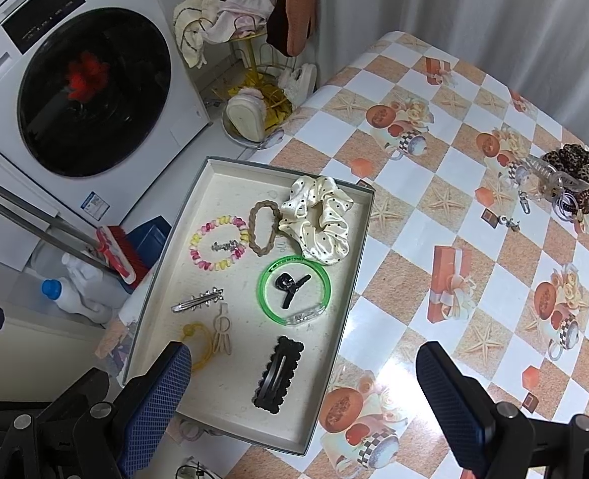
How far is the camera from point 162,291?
0.341 meters

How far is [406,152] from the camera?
1.322 feet

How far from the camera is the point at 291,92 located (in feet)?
3.216

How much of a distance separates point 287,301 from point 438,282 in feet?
0.578

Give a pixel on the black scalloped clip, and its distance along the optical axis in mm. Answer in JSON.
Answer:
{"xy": [278, 379], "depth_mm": 301}

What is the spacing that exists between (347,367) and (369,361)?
2.4cm

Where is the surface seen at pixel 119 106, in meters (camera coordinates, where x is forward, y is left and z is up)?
(0.745, 0.511, 0.398)

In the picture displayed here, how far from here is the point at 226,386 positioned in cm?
30.3

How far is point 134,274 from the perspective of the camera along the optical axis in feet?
2.612

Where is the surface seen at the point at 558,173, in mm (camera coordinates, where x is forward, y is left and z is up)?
(341, -403, 112)

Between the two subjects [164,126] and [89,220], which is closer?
[89,220]

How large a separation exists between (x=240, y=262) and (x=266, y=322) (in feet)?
0.247

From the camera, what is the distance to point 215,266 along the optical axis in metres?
0.350

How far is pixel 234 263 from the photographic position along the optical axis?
1.152 feet

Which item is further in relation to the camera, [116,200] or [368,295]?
[116,200]

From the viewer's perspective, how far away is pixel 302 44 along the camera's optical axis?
758 mm

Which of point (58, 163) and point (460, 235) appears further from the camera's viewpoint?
point (58, 163)

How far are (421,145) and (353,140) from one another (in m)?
0.100
